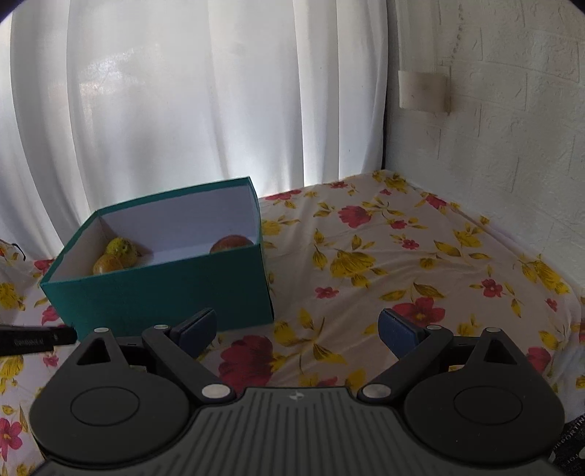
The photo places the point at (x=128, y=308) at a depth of 25.7 centimeters.
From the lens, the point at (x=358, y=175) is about 68.0 centimeters away.
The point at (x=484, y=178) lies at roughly 42.6 centimeters from the camera.
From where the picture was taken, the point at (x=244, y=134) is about 52.8 centimeters away.
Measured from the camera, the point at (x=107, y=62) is 32.5 centimeters away.
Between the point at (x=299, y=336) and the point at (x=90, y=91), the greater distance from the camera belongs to the point at (x=90, y=91).
